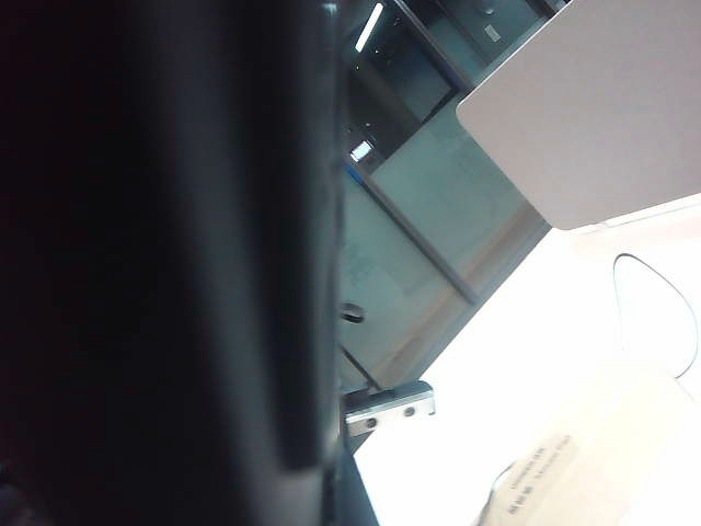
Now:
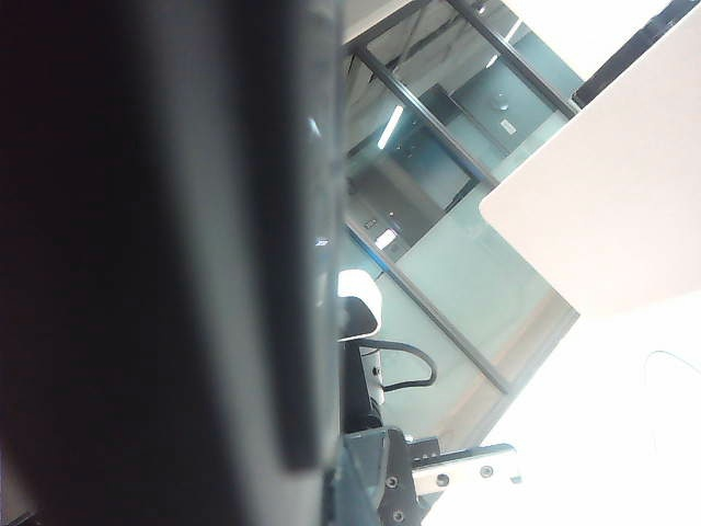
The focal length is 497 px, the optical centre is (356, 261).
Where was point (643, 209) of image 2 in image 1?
[620, 116]
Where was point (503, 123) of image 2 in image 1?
[487, 28]
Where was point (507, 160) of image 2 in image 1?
[488, 68]
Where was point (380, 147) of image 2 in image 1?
[358, 49]
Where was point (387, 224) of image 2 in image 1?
[362, 135]
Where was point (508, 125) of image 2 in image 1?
[493, 31]
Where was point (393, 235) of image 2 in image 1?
[369, 147]
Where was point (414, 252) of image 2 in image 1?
[389, 164]
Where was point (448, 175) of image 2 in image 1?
[428, 84]
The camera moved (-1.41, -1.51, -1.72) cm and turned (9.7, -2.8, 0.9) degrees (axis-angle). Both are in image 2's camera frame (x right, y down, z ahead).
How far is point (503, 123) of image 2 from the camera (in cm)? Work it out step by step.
In image 1: (487, 28)
Lens distortion: small
Without the rotation = (487, 28) rotated by (-9.7, 2.8, -0.9) degrees = (502, 120)
Shift in y = 120 - 123 = -3 px, too small to triangulate
Depth by eye ~ 354.6 cm
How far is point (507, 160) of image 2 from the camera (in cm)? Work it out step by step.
In image 1: (488, 68)
Lens distortion: small
Without the rotation = (488, 68) rotated by (-9.7, 2.8, -0.9) degrees = (505, 156)
Shift in y = 156 - 160 = -4 px, too small to triangulate
Depth by eye ~ 346.9 cm
